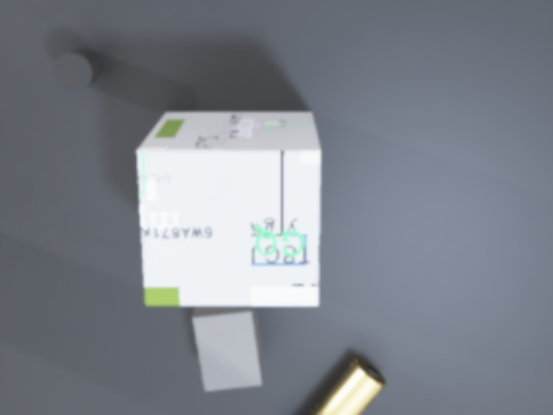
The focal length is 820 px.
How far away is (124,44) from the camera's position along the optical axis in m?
0.394

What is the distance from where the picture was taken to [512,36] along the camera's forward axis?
392 millimetres

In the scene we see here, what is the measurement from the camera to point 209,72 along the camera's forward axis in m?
0.398

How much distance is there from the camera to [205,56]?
395mm

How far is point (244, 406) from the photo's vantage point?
44.7cm

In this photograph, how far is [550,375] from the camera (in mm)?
442

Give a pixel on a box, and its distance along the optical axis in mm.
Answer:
(231,209), 324 mm

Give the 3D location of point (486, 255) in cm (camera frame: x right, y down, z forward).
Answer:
(10.8, 2.5, 42.3)

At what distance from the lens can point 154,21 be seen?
0.391 m

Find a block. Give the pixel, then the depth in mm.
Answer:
(228, 346), 405 mm

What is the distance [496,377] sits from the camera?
442 millimetres
